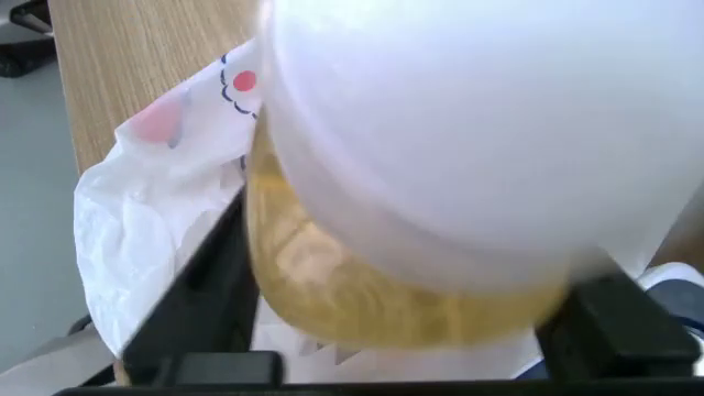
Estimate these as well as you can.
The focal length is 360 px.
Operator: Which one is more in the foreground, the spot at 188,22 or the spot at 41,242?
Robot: spot at 188,22
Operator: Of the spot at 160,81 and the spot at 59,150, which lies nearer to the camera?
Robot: spot at 160,81
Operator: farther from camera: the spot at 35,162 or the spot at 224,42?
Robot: spot at 35,162
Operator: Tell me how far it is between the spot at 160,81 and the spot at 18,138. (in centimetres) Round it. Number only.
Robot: 134
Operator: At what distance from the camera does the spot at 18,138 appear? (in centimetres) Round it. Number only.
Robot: 118
